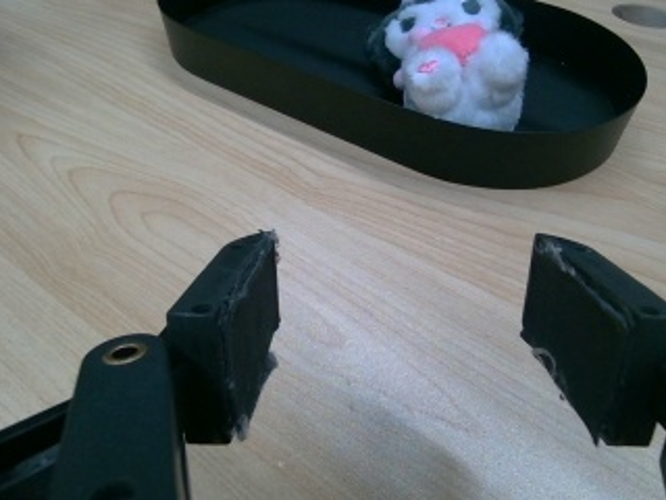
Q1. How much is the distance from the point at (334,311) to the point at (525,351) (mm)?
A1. 65 mm

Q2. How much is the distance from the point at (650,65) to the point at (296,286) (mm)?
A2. 283 mm

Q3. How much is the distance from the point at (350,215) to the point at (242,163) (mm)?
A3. 62 mm

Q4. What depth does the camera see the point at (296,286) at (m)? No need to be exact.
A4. 0.17 m

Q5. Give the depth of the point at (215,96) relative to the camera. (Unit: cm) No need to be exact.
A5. 26 cm

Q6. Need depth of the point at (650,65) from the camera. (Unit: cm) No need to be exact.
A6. 28 cm

